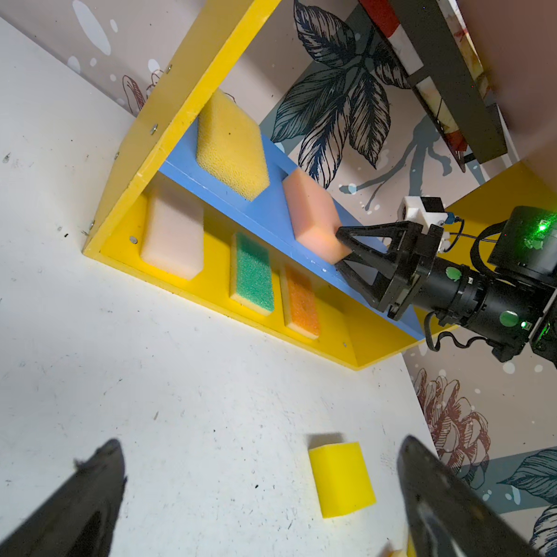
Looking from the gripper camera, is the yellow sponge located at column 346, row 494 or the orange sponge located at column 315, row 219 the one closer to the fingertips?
The orange sponge.

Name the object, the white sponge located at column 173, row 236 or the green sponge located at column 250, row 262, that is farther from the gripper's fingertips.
The green sponge.

